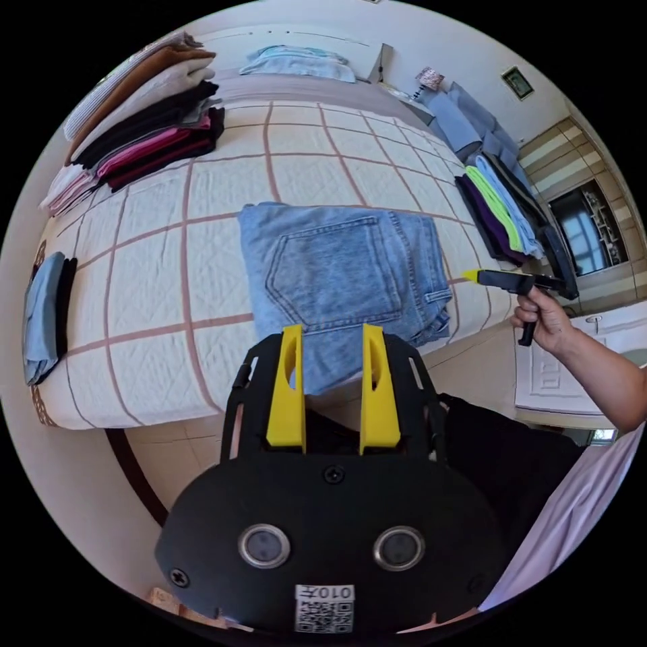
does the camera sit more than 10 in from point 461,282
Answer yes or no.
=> Yes.
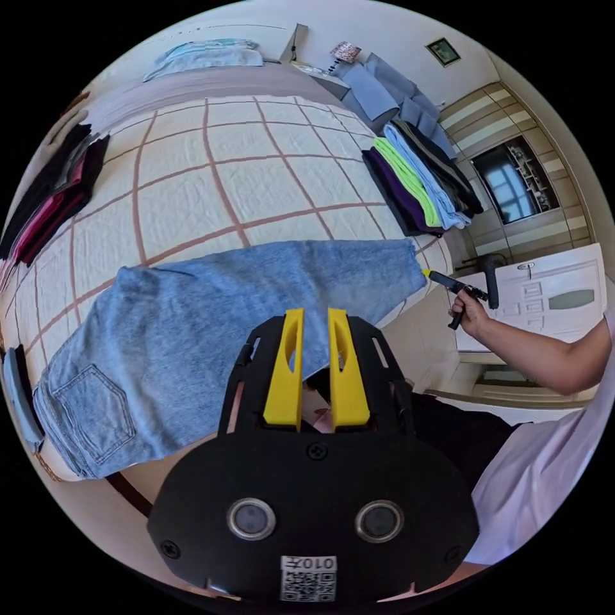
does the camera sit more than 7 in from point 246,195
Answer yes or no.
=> Yes.
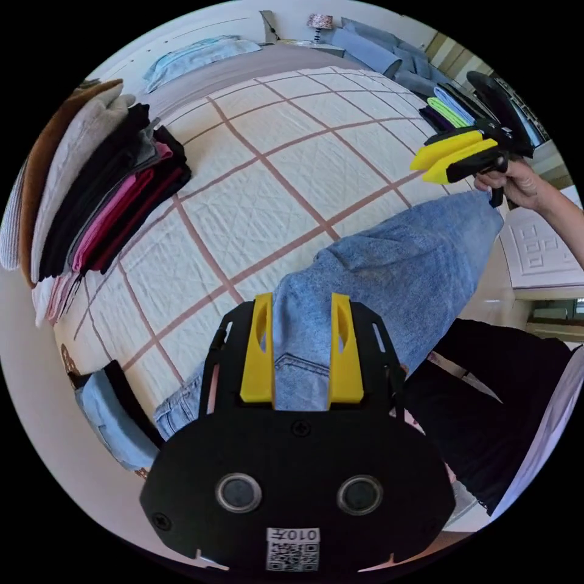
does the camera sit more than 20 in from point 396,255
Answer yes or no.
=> No.
